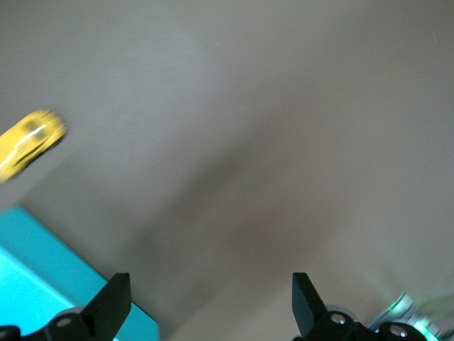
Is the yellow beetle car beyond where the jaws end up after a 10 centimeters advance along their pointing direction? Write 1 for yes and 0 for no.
1
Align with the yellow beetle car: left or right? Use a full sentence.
Aligning the TCP with the yellow beetle car requires a shift to the left.
